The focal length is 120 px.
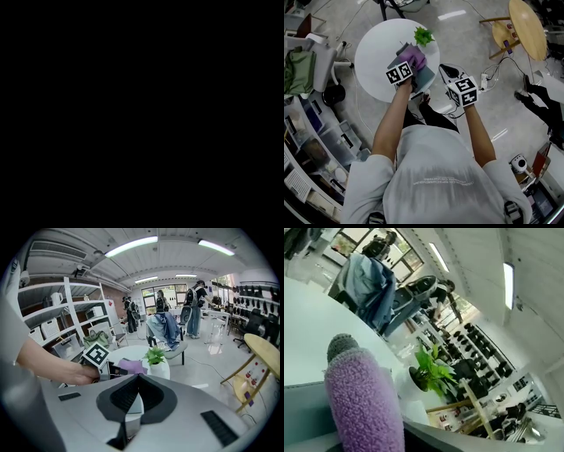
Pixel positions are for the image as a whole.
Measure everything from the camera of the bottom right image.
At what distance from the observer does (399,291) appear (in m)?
1.83

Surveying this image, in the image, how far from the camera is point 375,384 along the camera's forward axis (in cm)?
5.3

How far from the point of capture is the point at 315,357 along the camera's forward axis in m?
0.10

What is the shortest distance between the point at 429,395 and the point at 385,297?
1.90 metres

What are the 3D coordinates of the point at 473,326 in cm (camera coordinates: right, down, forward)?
(152.1, -43.1, 379.5)

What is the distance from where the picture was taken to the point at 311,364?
0.09 m

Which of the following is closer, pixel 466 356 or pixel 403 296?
pixel 403 296

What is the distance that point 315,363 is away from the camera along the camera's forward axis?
96 mm

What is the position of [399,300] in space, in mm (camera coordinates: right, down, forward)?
(-363, -628, 1823)

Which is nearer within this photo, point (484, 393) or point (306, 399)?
point (306, 399)

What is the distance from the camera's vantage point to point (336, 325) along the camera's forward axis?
0.18 meters

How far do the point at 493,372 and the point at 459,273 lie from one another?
3262 mm

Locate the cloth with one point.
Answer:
[362, 424]

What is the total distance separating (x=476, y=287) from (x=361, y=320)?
467.6cm

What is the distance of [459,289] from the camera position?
4915 mm

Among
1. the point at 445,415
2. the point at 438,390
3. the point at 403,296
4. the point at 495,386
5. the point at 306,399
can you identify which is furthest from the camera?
the point at 495,386

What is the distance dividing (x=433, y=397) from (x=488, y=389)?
1200 mm

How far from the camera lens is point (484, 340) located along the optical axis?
3.50 meters
